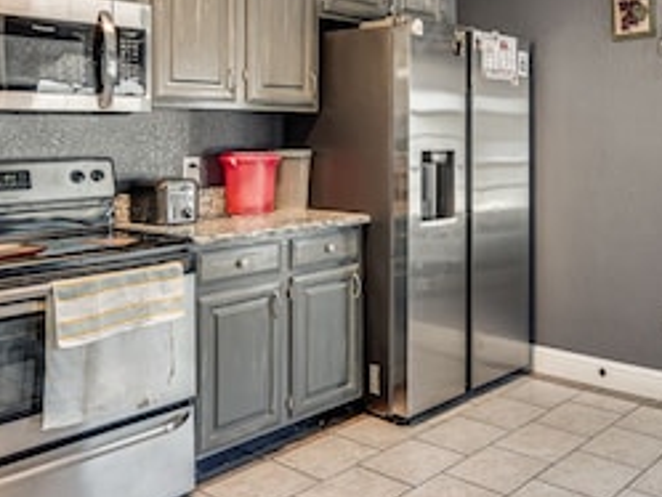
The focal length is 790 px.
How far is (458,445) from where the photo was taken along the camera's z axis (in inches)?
137

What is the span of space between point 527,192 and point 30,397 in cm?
253

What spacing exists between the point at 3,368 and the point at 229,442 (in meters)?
0.93

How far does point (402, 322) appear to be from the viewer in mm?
3698

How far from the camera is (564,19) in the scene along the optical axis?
156 inches

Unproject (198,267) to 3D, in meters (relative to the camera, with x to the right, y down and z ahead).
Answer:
(-0.46, 0.05, 3.18)

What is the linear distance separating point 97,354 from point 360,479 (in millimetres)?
1078

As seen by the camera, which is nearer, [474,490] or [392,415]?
[474,490]

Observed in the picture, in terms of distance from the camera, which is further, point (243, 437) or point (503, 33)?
point (503, 33)

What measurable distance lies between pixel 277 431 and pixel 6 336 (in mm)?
1277

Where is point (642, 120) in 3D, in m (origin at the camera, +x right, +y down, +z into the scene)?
(1.56, -0.63, 3.70)

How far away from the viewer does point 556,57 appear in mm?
4034

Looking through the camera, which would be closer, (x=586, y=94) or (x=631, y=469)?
(x=631, y=469)

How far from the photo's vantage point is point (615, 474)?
10.1 ft

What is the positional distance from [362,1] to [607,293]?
1974 millimetres

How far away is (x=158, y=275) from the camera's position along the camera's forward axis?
2.99m

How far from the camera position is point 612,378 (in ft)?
13.0

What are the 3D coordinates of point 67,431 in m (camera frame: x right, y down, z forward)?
(-0.80, 0.57, 2.90)

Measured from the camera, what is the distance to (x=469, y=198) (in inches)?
153

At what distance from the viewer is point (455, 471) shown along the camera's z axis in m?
3.22

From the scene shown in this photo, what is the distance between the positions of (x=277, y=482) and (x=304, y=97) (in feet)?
5.51
